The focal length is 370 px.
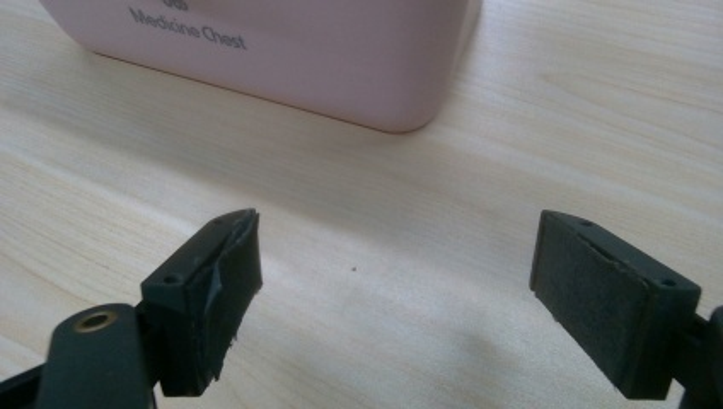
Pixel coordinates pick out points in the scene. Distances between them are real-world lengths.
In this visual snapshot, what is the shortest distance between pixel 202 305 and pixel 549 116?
0.561 feet

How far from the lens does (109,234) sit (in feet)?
0.48

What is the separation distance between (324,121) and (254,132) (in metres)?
0.03

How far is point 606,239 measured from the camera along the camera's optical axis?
0.08 meters

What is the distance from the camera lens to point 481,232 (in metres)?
0.14

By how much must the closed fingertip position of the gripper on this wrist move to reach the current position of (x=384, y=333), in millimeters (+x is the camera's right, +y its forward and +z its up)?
(-1, 14, -37)

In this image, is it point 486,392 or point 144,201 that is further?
point 144,201

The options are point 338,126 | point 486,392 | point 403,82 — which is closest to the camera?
point 486,392

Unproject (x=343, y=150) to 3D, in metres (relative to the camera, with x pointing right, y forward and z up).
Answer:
(-0.008, 0.165, 0.024)

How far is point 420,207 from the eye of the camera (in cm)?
15.0

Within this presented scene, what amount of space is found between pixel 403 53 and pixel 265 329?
0.352 ft

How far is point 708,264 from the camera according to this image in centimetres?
13.7

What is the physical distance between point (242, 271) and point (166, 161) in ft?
0.35

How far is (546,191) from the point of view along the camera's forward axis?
15.4cm

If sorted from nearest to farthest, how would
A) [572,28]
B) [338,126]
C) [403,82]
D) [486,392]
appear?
[486,392] → [403,82] → [338,126] → [572,28]

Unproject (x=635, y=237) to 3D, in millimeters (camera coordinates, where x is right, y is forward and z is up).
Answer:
(107, 143, -13)

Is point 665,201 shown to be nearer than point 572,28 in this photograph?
Yes

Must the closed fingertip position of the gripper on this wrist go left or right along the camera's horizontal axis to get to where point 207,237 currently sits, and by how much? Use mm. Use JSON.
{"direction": "left", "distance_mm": 41}

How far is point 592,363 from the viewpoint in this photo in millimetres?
121

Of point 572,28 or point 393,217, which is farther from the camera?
point 572,28

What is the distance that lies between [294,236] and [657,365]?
0.370ft

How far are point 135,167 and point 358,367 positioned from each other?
128 millimetres

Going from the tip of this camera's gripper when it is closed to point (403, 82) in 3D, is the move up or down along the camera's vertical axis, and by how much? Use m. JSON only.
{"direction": "up", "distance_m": 0.053}

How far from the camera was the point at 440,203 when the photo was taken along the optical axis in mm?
151

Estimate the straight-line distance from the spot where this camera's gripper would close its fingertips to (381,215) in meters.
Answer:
0.04

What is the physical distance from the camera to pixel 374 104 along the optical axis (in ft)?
0.51

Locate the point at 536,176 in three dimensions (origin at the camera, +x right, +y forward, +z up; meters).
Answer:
(0.075, 0.158, 0.012)
